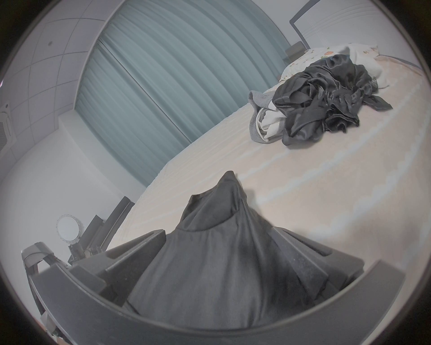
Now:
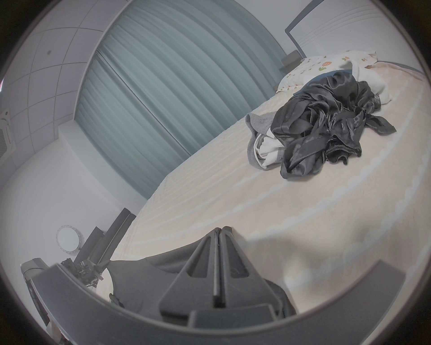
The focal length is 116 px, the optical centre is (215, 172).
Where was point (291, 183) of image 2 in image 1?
[293, 150]
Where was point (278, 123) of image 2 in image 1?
[279, 94]
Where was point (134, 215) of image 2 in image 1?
[133, 203]
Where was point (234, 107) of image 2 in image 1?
[236, 96]
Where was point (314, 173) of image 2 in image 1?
[315, 140]
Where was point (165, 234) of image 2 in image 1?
[165, 211]
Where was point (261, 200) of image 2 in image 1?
[263, 168]
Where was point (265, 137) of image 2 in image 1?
[267, 111]
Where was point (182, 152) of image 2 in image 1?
[183, 139]
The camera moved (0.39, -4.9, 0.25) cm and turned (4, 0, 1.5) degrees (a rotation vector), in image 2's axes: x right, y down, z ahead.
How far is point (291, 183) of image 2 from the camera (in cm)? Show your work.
In image 1: (293, 150)
Lens distortion: too large to triangulate
Estimated depth ≈ 18.8 cm
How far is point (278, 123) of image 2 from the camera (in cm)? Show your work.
In image 1: (279, 94)
Lens distortion: too large to triangulate
Estimated depth ≈ 19.1 cm
